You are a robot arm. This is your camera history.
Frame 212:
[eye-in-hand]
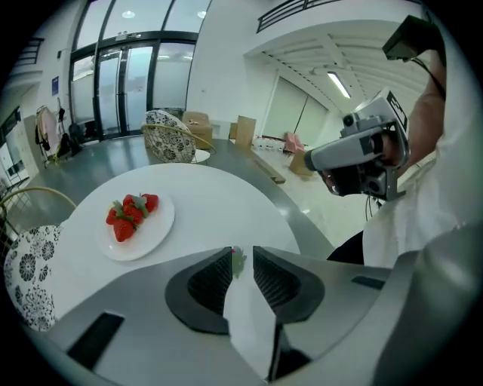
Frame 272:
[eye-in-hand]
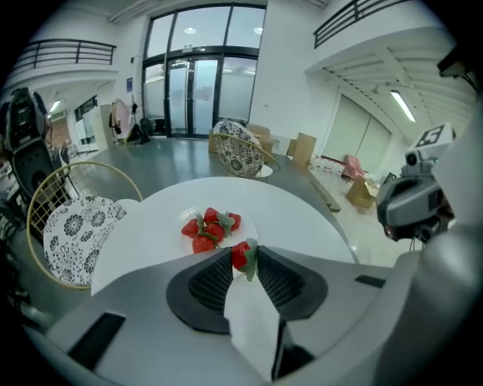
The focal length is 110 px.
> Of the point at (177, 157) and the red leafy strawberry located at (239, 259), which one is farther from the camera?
the point at (177, 157)
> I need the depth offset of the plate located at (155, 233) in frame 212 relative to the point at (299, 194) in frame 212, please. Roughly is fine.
roughly -84 inches
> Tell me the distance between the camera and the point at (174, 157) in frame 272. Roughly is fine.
roughly 88 inches
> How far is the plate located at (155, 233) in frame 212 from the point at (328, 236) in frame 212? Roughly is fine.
roughly 87 inches
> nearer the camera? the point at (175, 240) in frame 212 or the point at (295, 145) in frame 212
the point at (175, 240) in frame 212
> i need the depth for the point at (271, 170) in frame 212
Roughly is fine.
roughly 94 inches
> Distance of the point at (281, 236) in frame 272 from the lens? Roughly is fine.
roughly 8 inches
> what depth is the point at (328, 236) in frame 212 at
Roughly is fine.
roughly 62 inches
